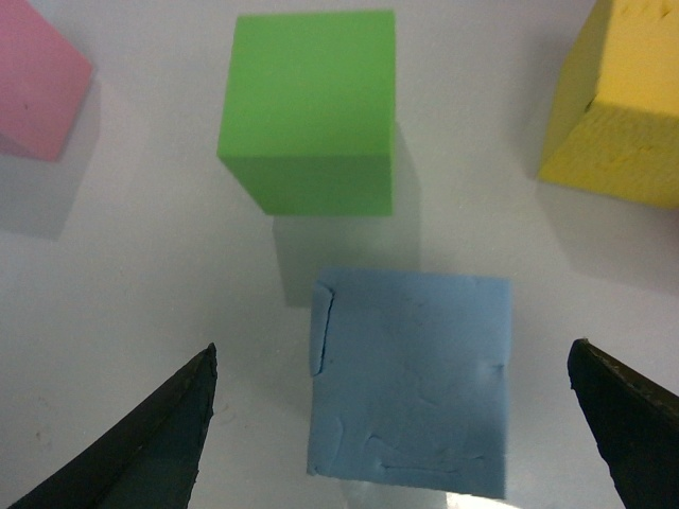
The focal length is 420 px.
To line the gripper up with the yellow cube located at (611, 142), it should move 9.4 cm to the right and 2.9 cm up.
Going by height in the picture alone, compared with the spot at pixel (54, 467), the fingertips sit higher.
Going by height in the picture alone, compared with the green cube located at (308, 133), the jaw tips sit lower.
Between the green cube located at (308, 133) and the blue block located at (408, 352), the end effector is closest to the blue block.
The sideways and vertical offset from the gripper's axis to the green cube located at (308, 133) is 1.9 cm to the left and 3.3 cm up.
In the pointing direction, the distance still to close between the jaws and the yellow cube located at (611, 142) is 8.3 cm.
